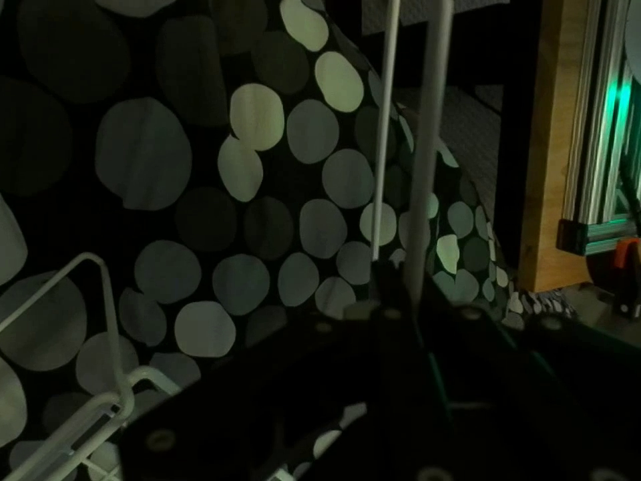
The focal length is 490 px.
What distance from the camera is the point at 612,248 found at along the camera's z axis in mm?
598

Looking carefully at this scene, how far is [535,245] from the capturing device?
0.606m

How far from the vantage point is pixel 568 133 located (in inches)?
22.50

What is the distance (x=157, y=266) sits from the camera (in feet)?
1.281

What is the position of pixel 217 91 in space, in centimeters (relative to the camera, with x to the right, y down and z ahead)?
(-8.4, -12.1, 39.5)

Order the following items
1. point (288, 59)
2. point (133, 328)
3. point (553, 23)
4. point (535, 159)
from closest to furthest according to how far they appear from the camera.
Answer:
point (133, 328)
point (288, 59)
point (553, 23)
point (535, 159)

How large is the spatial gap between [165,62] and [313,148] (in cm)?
14.3

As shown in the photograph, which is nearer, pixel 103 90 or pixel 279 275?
pixel 103 90

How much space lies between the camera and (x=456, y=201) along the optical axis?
0.564 meters

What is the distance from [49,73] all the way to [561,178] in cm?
53.6

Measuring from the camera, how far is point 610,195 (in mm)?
578

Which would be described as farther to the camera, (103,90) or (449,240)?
(449,240)

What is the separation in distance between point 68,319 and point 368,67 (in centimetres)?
35.9

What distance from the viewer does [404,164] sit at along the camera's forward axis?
489 mm

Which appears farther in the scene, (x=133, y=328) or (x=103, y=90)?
(x=133, y=328)

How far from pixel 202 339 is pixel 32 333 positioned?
0.432 feet

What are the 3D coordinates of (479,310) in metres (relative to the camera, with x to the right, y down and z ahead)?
(0.043, 0.019, 0.133)

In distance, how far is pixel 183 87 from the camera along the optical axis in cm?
38.2

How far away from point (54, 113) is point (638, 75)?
0.573 metres

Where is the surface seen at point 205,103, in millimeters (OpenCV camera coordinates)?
(-92, -110, 390)

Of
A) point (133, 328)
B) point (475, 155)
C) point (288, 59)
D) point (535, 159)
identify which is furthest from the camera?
point (475, 155)

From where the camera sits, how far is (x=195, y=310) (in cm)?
41.0

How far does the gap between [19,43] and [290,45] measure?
20.8 cm
